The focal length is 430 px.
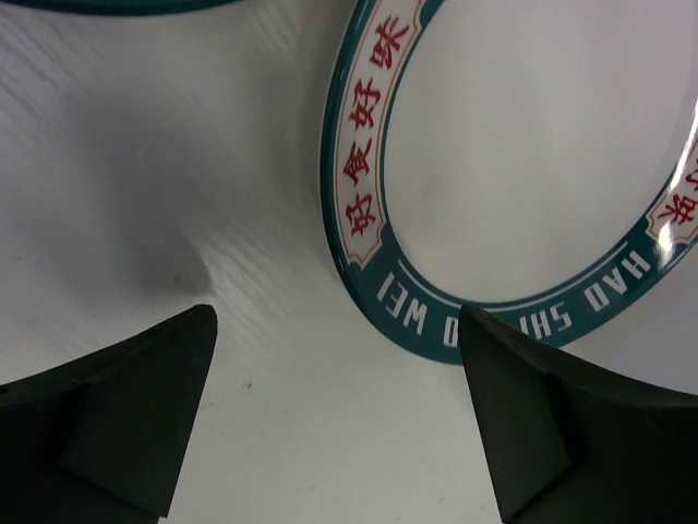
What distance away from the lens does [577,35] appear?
0.15 meters

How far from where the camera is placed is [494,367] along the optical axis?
113mm

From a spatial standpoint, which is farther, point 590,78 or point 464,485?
point 464,485

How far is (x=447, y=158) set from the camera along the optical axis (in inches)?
6.03

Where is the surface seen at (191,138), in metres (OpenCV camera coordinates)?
(-0.049, -0.039, 0.129)

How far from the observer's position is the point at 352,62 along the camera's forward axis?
116mm

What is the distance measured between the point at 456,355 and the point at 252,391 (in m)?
0.09

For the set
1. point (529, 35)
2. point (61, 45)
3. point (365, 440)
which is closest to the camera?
point (61, 45)

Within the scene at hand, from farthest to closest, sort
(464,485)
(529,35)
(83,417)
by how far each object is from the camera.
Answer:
1. (464,485)
2. (529,35)
3. (83,417)

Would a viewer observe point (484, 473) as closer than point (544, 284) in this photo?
No

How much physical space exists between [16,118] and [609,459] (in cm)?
15.4

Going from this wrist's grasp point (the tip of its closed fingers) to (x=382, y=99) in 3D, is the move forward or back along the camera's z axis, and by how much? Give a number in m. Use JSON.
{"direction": "back", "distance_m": 0.020}

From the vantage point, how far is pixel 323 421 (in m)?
0.21

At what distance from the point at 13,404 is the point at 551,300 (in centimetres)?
20.4

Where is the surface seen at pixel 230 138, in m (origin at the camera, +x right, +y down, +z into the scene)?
(-0.038, -0.040, 0.133)

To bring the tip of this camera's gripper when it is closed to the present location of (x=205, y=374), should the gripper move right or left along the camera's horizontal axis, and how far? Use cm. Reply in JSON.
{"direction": "left", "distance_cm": 4.3}

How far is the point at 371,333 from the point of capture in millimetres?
192

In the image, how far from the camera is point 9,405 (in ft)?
0.20

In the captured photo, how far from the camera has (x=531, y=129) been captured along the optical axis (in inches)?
6.30

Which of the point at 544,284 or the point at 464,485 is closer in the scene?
the point at 544,284

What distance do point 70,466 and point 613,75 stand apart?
8.01 inches

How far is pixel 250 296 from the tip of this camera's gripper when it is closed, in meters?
0.04

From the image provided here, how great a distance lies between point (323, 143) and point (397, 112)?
31 millimetres

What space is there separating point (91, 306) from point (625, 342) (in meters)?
0.28

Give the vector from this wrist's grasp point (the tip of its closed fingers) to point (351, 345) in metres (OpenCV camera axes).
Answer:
(0.006, 0.018, 0.041)

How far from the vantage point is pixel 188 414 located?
0.13 m

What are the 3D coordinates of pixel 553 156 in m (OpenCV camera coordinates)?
(0.081, -0.044, 0.170)
